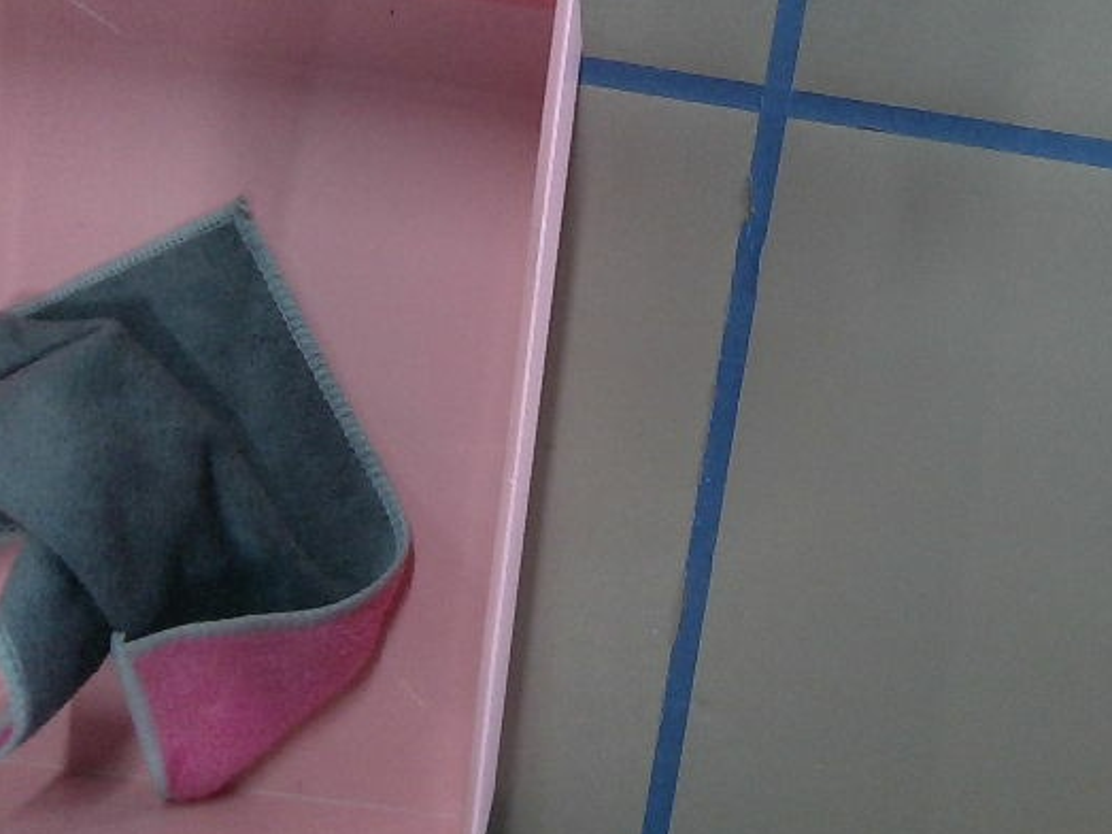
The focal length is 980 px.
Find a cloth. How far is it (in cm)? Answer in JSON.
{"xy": [188, 522], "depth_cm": 33.6}
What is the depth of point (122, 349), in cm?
33.7
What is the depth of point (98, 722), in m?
0.373
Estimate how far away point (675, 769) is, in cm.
37.5
